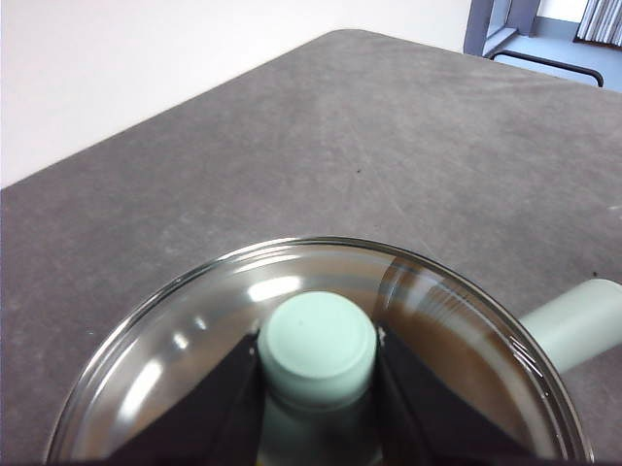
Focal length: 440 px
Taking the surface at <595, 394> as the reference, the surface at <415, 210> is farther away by 14.4 cm.
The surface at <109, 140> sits 54.9 cm from the camera.
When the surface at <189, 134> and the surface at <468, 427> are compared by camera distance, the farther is the surface at <189, 134>.
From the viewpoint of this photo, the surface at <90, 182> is 48.5 cm away.
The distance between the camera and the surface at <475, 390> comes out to 15.9 cm.
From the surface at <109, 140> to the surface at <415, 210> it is 38.3 cm.
